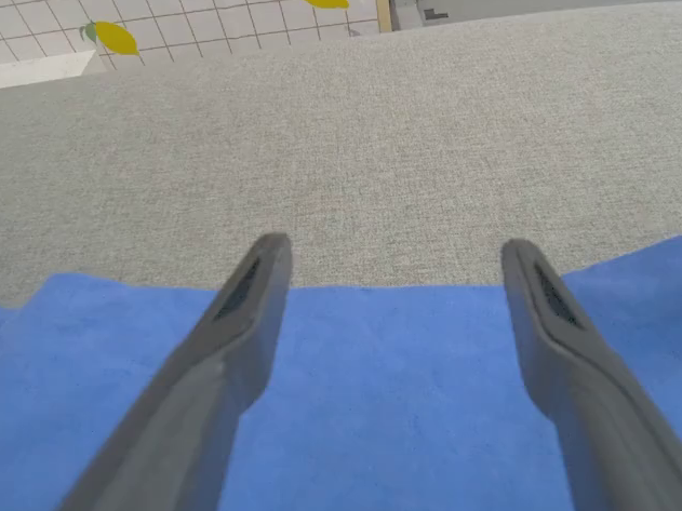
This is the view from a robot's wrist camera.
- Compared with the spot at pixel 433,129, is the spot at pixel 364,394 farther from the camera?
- No.
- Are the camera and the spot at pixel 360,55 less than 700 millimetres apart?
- Yes.
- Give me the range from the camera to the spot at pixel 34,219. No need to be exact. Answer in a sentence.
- That's 251 millimetres.
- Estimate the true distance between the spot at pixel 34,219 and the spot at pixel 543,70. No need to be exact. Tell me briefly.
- About 269 millimetres.
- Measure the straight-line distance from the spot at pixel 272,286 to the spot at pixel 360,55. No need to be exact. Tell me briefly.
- 268 millimetres
